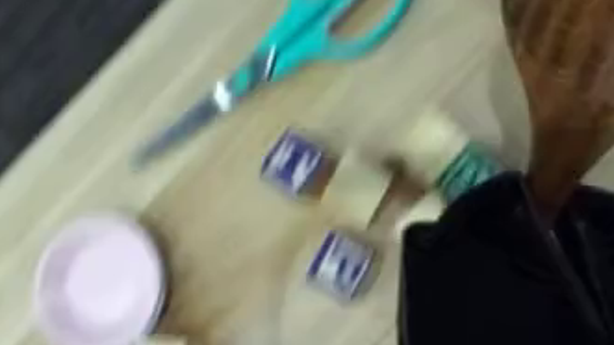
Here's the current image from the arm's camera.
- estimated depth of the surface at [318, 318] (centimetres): 39.4
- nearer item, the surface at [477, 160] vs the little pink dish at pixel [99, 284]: surface at [477, 160]
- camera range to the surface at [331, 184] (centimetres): 37.3
